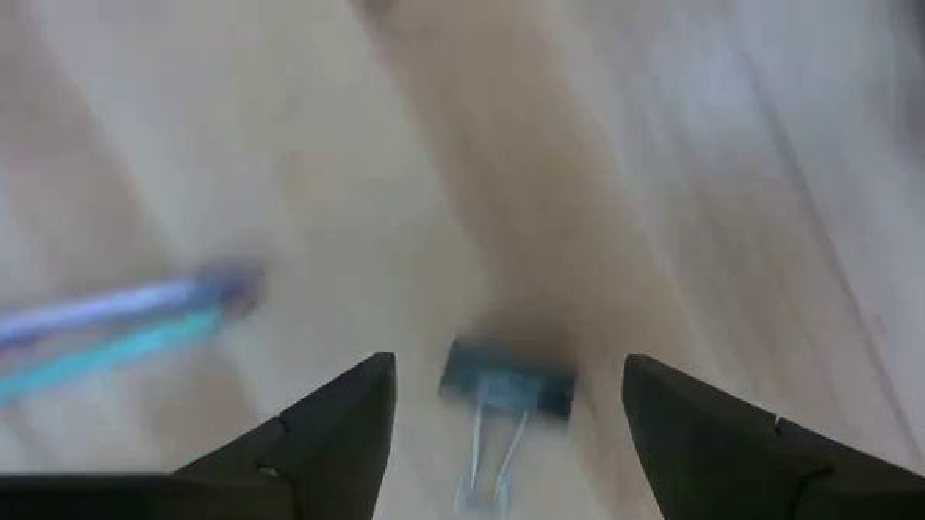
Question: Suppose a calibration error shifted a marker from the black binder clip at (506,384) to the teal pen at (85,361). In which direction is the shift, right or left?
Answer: Left.

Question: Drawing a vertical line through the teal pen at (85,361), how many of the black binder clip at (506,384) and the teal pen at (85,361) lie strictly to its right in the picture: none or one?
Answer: One.

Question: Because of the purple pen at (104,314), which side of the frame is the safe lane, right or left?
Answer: Right.

